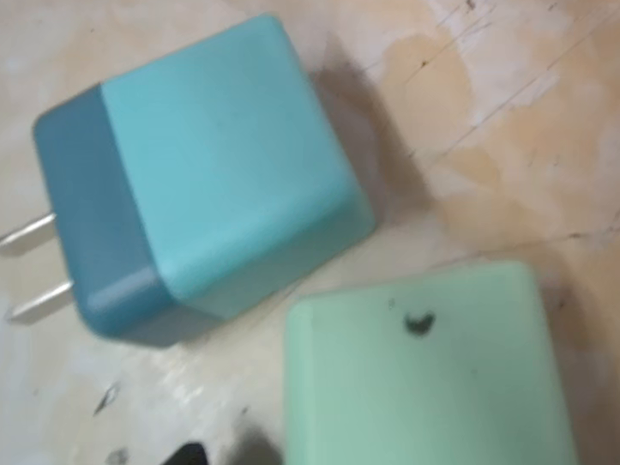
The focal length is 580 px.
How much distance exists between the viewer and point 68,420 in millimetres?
127

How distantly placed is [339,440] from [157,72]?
65 millimetres

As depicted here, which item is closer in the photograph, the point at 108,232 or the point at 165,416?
the point at 108,232

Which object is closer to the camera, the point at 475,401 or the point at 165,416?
the point at 475,401

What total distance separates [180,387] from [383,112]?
6.4cm

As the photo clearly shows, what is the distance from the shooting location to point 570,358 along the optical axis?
102 mm

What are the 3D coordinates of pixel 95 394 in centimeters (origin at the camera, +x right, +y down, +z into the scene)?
(-3.8, 2.7, 12.6)

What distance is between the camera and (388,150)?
0.397ft

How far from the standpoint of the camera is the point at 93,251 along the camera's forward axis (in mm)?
101

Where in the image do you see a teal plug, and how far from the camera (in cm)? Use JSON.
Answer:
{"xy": [207, 180], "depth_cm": 9.9}

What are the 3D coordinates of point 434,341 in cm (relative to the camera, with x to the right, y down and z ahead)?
(1.8, 1.5, 8.4)

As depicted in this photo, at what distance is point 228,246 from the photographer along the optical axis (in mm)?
96

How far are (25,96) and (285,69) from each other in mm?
76

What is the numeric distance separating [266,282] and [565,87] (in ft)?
0.234

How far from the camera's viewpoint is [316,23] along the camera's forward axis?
0.133 metres

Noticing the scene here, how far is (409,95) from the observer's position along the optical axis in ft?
0.403

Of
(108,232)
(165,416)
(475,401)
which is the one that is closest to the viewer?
(475,401)

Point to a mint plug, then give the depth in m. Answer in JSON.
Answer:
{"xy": [430, 429], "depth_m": 0.081}

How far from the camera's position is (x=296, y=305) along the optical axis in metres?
0.091
